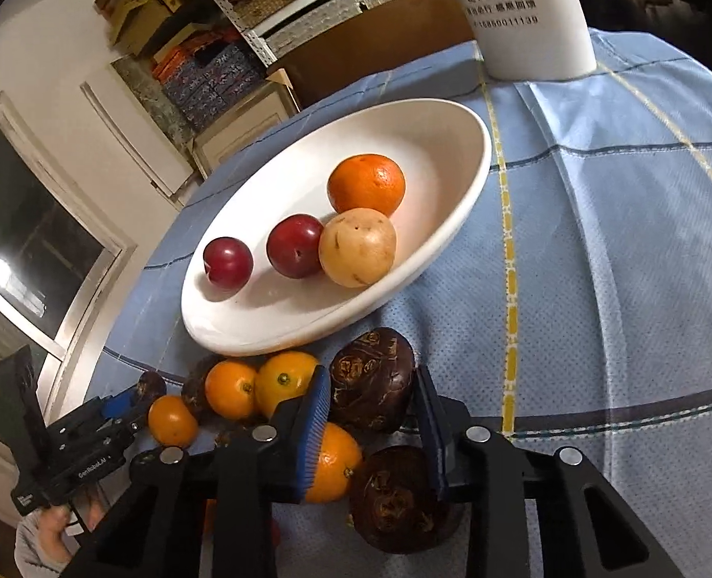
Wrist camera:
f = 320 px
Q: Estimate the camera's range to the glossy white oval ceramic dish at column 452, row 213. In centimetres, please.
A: 12.6 cm.
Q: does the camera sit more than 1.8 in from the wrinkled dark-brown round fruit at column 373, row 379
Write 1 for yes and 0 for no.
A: 1
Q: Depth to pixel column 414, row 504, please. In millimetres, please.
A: 82 mm.
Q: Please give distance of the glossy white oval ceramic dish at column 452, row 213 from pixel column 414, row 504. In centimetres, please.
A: 11.2 cm.
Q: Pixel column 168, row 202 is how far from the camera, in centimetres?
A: 129.9 cm.
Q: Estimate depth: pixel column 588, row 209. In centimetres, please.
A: 13.0 cm.
